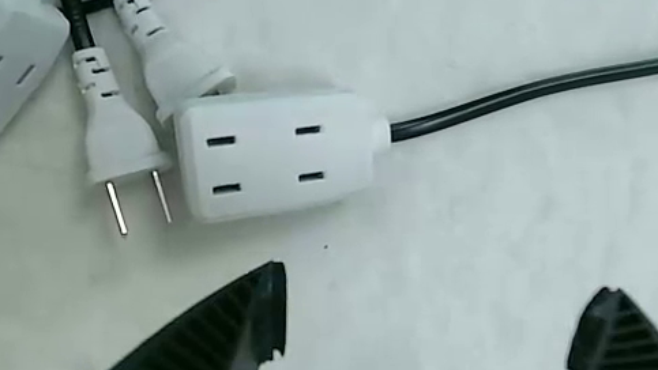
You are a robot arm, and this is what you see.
(1) Exchanging the two-prong plug @ column 124, row 153 with the white plug @ column 260, row 154, does the white plug @ column 260, row 154 travel toward the image's right or left side?
Solution: Left.
(2) If a person looks straight into the lens, is the two-prong plug @ column 124, row 153 on their left side relative to the white plug @ column 260, row 154?
Solution: No.
